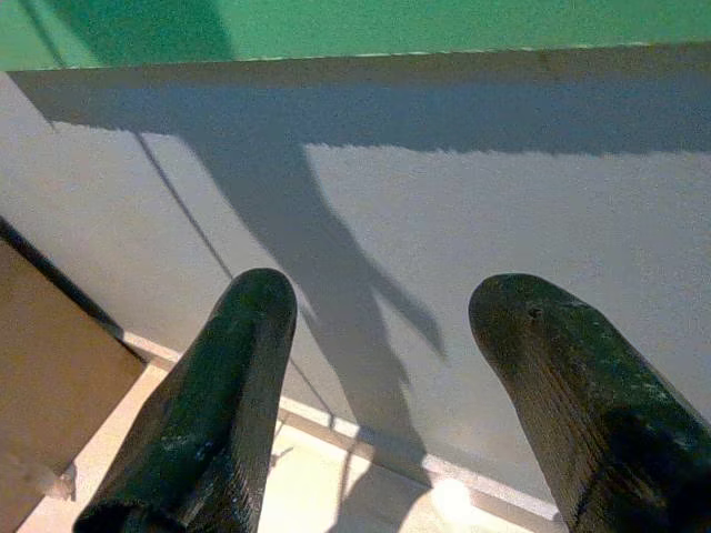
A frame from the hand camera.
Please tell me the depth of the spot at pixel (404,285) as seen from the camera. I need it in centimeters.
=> approx. 29.7 centimeters
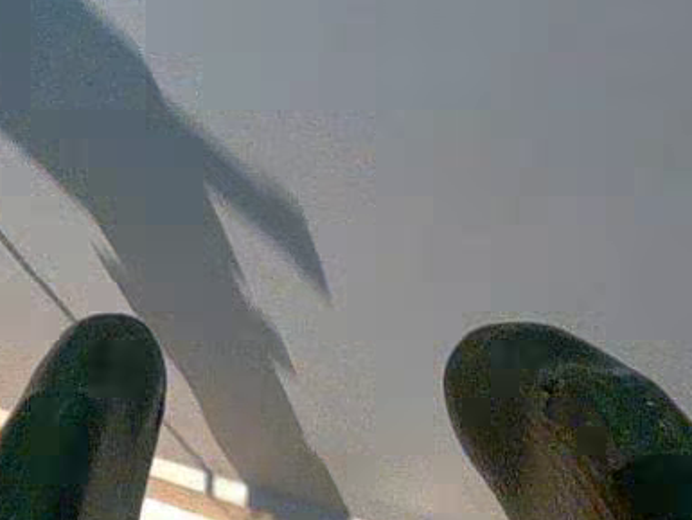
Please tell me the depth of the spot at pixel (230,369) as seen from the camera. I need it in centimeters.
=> approx. 41.9 centimeters
